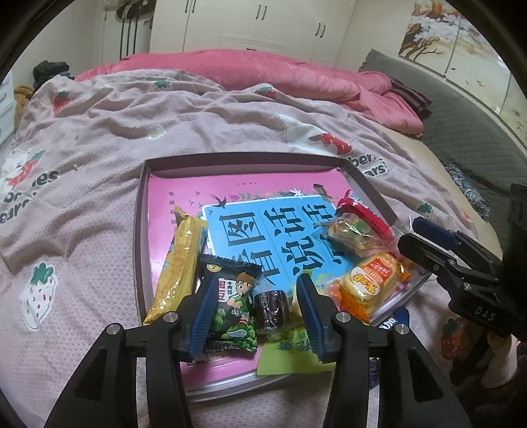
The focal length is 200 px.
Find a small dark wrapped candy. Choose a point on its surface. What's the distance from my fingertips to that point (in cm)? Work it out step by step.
Where the fingertips would meet: at (258, 278), depth ≈ 13.1 cm
Small dark wrapped candy: at (272, 306), depth ≈ 13.1 cm
Forward = object depth − fingertip depth = 13.1 − 13.1 = 0.0 cm
Right of the fingertips ≈ 0.9 cm
Down from the fingertips ≈ 2.0 cm
Straight-line distance = √(forward² + right² + down²) = √(0.0² + 0.9² + 2.0²) = 2.2 cm
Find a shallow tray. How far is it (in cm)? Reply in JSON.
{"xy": [139, 230], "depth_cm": 14.8}
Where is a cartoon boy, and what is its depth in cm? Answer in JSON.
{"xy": [237, 309], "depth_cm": 12.7}
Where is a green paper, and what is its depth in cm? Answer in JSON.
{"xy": [290, 349], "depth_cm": 11.9}
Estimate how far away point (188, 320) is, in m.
0.07
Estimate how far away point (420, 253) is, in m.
0.12
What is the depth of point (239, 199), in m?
0.23
